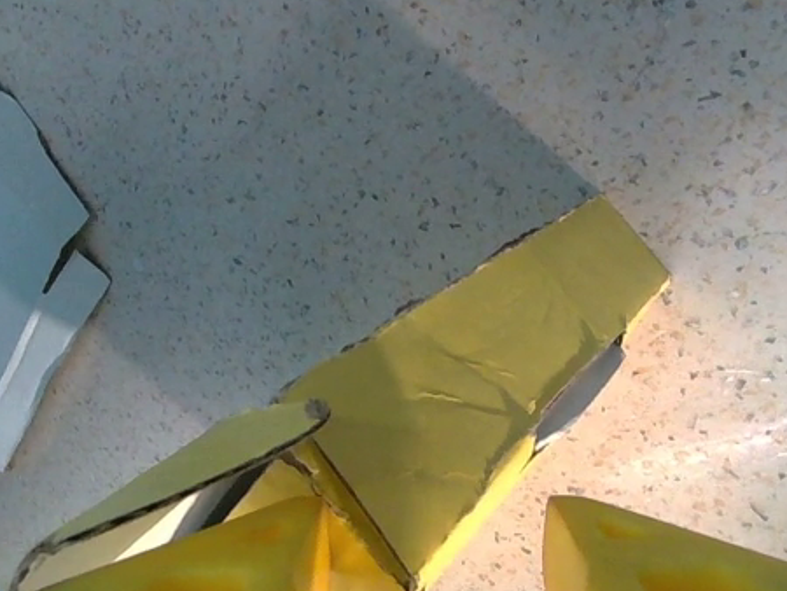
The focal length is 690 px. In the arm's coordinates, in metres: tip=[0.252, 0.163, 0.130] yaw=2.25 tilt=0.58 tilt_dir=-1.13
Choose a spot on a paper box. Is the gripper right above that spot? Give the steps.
Paper box: pixel (413, 429)
Where the gripper would land: (458, 511)
Gap right in the picture ≈ -0.011 m
Gap up in the picture ≈ 0.007 m
Picture right, in the arm's axes = (cos(yaw), sin(yaw)) = (cos(2.25), sin(2.25)) = (-0.628, 0.778)
Picture up, in the arm's axes = (-sin(yaw), cos(yaw)) = (-0.778, -0.628)
Move = gap right × picture right + gap up × picture up = -0.011 × (-0.628, 0.778) + 0.007 × (-0.778, -0.628) = (0.001, -0.013) m
Target = tip + move = (0.252, 0.163) + (0.001, -0.013) = (0.253, 0.150) m
Length of the move = √(0.001² + (-0.013)²) = 0.013 m
Lined up (within 0.02 m)? 0.013 < 0.02, so yes
